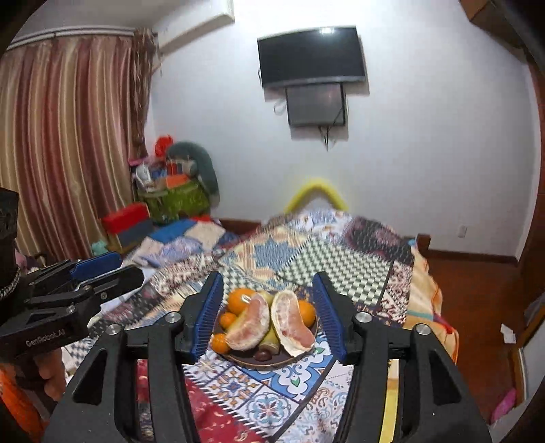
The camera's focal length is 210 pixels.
Looking at this photo, is the surface at (377, 169) farther from the camera than the surface at (294, 404)?
Yes.
Which lies at the greater depth: the surface at (379, 133) or the surface at (207, 154)?
The surface at (207, 154).
How far apart, point to point, are the surface at (207, 154) and the surface at (317, 224), in meters?
1.34 m.
What's the camera's distance to the surface at (317, 224), in meters?
0.69 m.
What is the distance between the camera and the surface at (439, 234), in meters?
1.22 m.
How far away from the viewer does the surface at (347, 147) sit, in meters?
1.30 m.
